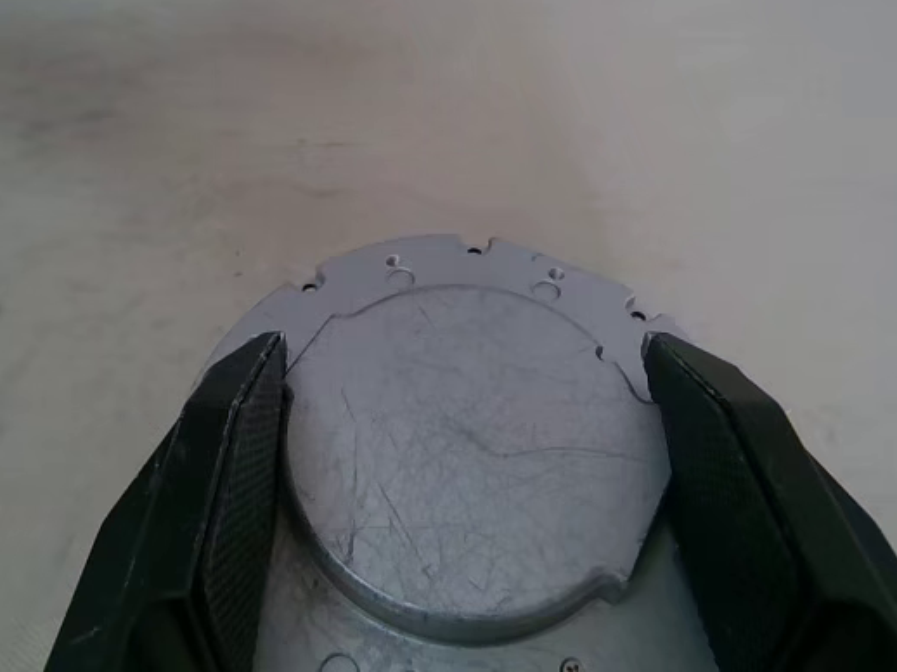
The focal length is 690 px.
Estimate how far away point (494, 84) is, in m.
0.184
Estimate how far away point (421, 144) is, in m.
0.169
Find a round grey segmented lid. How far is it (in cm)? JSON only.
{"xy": [477, 459], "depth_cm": 9.3}
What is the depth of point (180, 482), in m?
0.071
